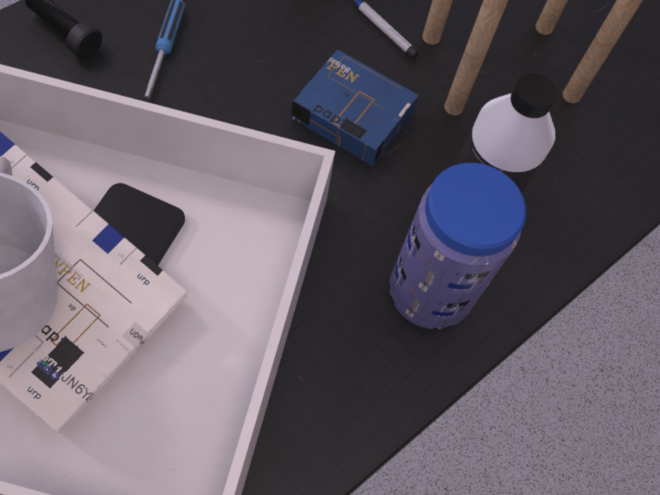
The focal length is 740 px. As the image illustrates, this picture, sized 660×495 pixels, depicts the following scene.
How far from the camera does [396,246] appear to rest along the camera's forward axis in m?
0.629

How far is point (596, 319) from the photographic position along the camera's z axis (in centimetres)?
166.4

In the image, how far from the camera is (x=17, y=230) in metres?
0.519

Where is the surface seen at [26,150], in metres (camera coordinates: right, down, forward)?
(-0.260, -0.083, 0.634)

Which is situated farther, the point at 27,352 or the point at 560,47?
the point at 560,47

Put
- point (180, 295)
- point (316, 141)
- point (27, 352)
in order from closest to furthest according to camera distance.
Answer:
1. point (27, 352)
2. point (180, 295)
3. point (316, 141)

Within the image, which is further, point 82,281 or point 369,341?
point 369,341

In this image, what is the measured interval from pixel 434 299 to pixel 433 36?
1.002 ft

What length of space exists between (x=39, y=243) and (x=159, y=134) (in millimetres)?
141

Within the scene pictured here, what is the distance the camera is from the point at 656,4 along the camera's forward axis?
0.788 meters

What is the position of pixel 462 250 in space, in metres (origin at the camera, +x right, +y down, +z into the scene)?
(0.085, 0.002, 0.476)

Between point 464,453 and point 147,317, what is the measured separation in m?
1.101

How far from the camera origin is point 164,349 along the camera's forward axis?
566 millimetres

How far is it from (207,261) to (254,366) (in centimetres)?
9.7

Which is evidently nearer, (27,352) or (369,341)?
(27,352)

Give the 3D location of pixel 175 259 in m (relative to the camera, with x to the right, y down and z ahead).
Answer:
(-0.126, 0.010, 0.601)

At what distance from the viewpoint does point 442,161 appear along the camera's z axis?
26.46 inches

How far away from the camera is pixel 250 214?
62.6 cm

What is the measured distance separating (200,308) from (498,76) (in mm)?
370

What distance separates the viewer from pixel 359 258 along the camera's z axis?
62.0 cm

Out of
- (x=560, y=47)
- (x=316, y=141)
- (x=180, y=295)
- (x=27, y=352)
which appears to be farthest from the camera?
(x=560, y=47)

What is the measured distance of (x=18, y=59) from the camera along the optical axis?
67.9 cm

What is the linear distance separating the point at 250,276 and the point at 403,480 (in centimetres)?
99.3
